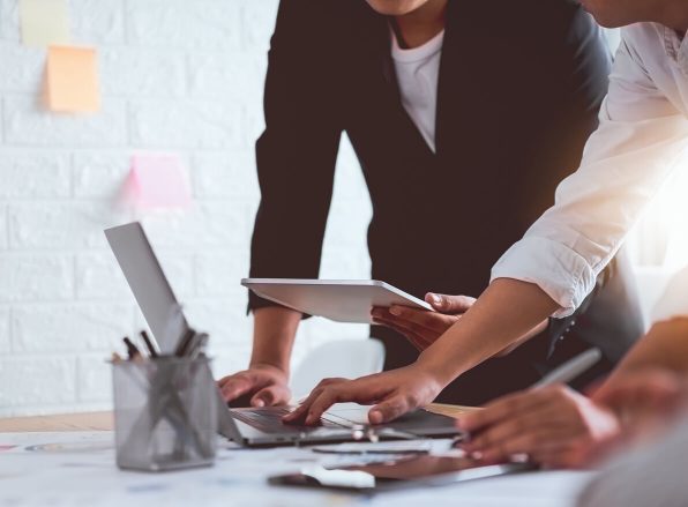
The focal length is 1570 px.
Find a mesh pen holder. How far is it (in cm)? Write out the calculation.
Location: (164, 414)
Opposite edges: (162, 357), (167, 469)
Apparent span = √((167 − 162)² + (469 − 357)²) = 112 px
Real span ≈ 9.1 cm
Depth = focal length × real span / apparent span = 1570 × 9.1 / 112 = 127.6 cm
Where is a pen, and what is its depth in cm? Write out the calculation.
Location: (559, 375)
Opposite edges: (457, 440), (599, 350)
Apparent span = √((599 − 457)² + (440 − 350)²) = 168 px
Real span ≈ 14.2 cm
Depth = focal length × real span / apparent span = 1570 × 14.2 / 168 = 132.7 cm
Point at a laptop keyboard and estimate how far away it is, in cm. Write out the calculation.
Location: (275, 419)
Opposite edges: (232, 415), (349, 426)
Apparent span = √((349 − 232)² + (426 − 415)²) = 118 px
Real span ≈ 11.9 cm
Depth = focal length × real span / apparent span = 1570 × 11.9 / 118 = 158.3 cm
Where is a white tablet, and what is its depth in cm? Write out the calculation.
Location: (331, 297)
Opposite edges: (241, 283), (431, 306)
Apparent span = √((431 − 241)² + (306 − 283)²) = 191 px
Real span ≈ 20.9 cm
Depth = focal length × real span / apparent span = 1570 × 20.9 / 191 = 171.8 cm
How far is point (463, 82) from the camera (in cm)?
208.9
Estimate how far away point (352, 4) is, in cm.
215.2
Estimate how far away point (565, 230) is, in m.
1.713
